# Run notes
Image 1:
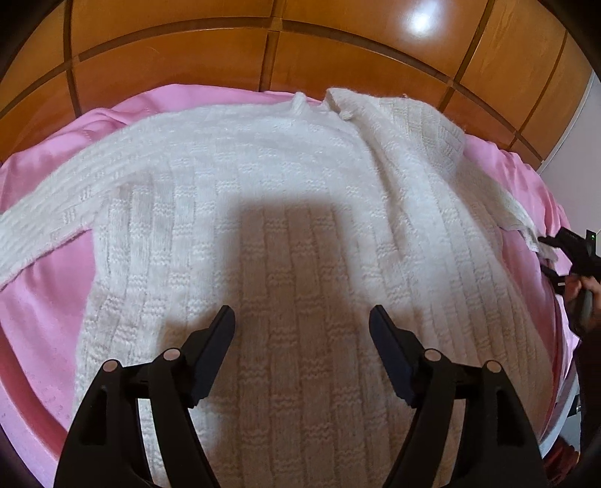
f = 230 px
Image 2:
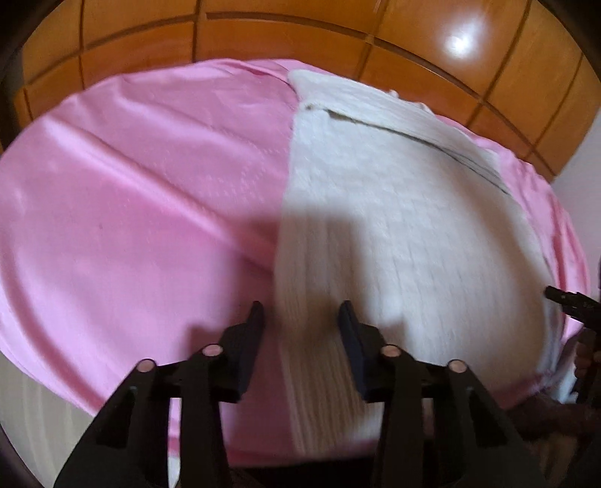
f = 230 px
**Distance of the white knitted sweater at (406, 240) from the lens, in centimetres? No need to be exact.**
17

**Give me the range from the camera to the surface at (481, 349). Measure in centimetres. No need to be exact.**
13

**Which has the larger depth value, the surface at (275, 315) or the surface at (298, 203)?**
surface at (298, 203)

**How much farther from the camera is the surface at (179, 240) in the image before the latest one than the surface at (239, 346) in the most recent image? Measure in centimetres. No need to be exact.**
5

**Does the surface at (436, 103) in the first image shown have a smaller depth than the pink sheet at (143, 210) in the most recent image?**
nope

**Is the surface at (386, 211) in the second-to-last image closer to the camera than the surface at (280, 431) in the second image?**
nope

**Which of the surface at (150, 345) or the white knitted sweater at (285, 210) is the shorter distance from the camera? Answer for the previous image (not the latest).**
surface at (150, 345)

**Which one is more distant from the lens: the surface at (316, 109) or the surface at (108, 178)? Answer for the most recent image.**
surface at (316, 109)

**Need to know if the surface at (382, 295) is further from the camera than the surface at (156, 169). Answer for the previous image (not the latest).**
nope

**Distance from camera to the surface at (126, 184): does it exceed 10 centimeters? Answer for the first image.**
yep

